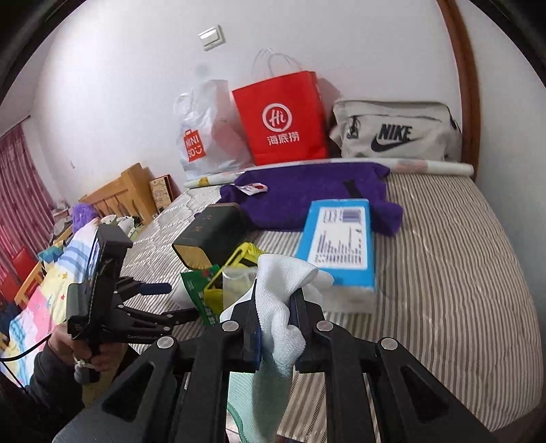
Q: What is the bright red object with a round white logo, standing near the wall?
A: A shopping bag
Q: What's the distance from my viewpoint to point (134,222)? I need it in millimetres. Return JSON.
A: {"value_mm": 1173}
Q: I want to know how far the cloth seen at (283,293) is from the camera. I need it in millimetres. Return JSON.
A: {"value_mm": 99}
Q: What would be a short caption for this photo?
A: Bags and boxes on a striped bed
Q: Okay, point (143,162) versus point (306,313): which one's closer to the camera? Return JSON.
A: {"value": "point (306,313)"}
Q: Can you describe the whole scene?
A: A wide-angle view shows a bed with a striped cover, holding shopping bags, boxes and a folded purple cloth. A black gripper reaches in from the bottom with a white cloth between its jaws, and a hand is visible at the left. Pale walls and a reddish curtain are in the background.
